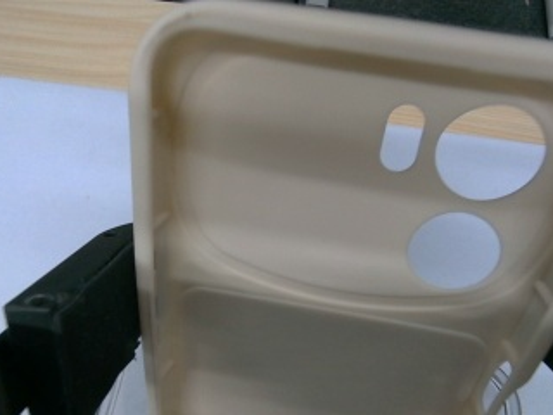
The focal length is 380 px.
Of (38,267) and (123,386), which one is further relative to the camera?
(38,267)

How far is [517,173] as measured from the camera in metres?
0.19

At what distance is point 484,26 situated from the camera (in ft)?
3.44

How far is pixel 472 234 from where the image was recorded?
0.606ft

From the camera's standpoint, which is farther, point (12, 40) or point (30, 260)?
point (12, 40)

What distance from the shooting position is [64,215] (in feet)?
0.62

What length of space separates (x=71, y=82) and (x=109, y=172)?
7.0 centimetres

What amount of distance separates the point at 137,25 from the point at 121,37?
1.4 cm

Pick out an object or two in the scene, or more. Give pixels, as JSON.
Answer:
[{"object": "beige phone case", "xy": [305, 260]}]

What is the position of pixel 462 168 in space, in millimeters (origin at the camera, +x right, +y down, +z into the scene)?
(101, -21, 200)

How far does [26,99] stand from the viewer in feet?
0.71

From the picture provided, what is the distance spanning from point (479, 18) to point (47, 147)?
1228 mm

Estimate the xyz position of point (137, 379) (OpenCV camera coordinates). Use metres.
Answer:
(-0.058, 0.072, 0.159)

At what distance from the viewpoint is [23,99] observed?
21.5cm

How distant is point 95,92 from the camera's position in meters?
0.21

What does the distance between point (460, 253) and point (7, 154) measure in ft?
0.79

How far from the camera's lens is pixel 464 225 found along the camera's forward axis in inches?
7.33

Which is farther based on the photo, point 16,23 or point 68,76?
point 16,23
